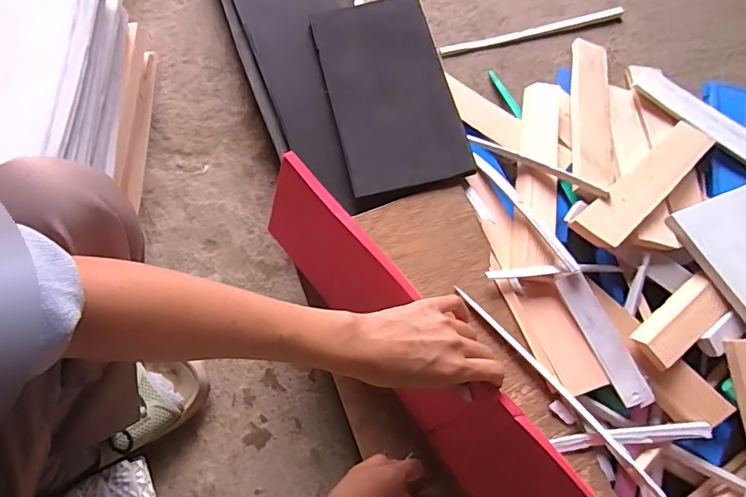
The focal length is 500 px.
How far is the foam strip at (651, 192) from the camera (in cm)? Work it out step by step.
Opposite edges: (588, 240), (704, 133)
Actual size ≈ 18.8 cm
Size in pixels = √((704 − 588)² + (240 − 133)²) = 158 px
Depth = focal length × actual size / size in pixels = 500 × 18.8 / 158 = 59.5 cm
